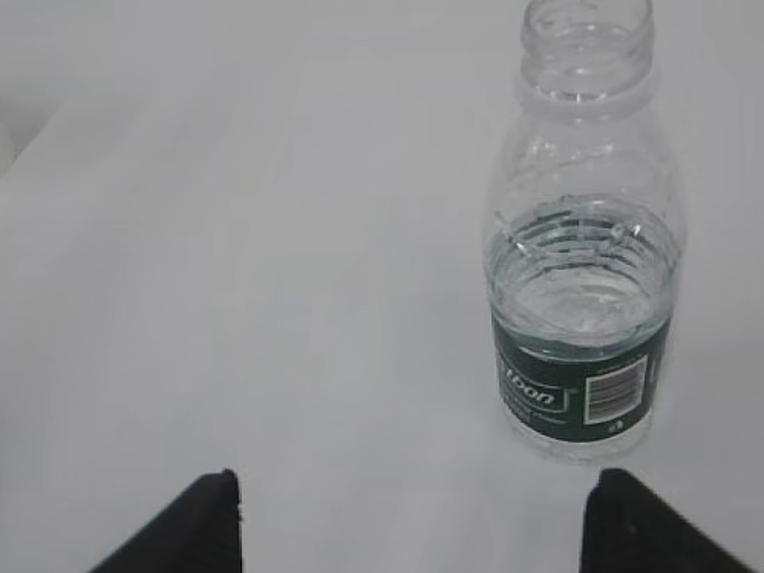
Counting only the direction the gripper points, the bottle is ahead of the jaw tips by 98 mm.
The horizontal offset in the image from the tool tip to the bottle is 52 mm right.
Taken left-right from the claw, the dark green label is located 57 mm right.
